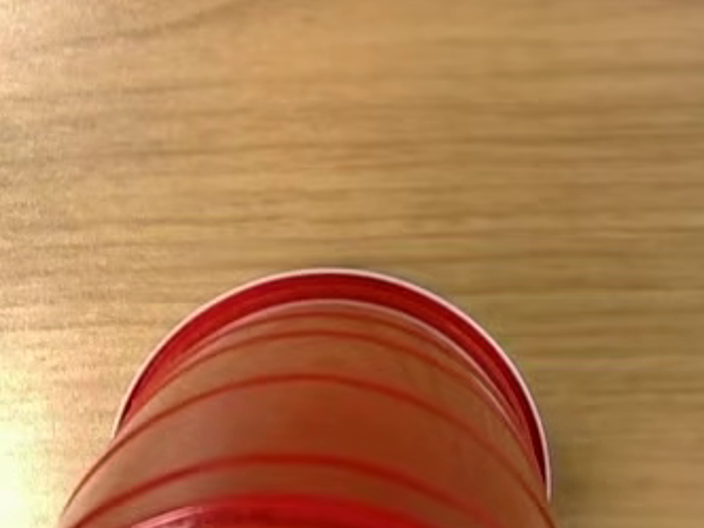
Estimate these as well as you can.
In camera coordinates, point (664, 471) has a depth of 177 mm.
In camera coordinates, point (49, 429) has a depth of 178 mm.
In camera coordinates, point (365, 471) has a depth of 75 mm.
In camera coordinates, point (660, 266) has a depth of 176 mm.
